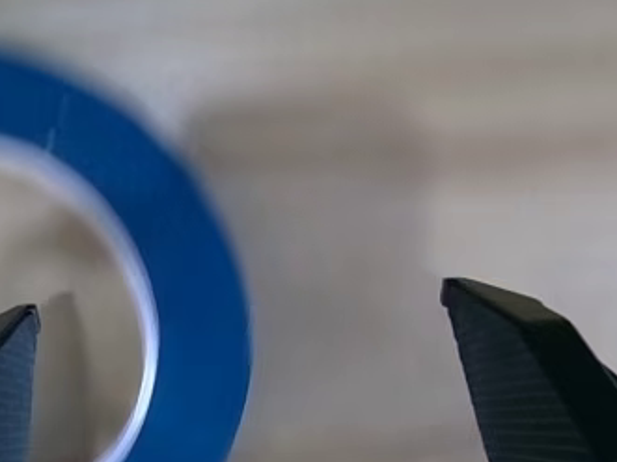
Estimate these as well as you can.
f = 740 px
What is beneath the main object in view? It is lying on a pale, beige surface with faint streaks.
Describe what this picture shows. A blurry close-up shows part of a blue roll of tape with a white inner ring on a light surface, with two dark gripper fingers at the lower edges.
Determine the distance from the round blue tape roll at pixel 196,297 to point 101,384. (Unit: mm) 30 mm
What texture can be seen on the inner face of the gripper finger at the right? fine parallel ridges
